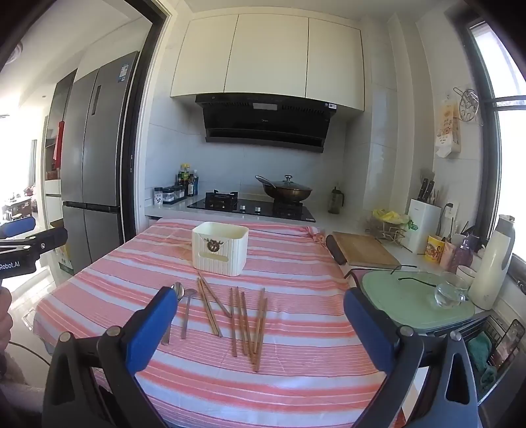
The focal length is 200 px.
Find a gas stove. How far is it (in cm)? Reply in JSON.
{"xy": [216, 201], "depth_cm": 128.2}
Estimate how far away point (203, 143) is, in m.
1.50
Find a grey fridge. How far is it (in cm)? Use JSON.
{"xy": [90, 171], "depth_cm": 98.2}
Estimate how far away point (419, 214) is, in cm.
74.0
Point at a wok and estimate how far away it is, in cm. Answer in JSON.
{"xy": [285, 191], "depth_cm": 115.5}
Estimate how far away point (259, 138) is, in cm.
136.7
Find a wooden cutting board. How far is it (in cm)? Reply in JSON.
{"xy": [362, 250], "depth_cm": 69.8}
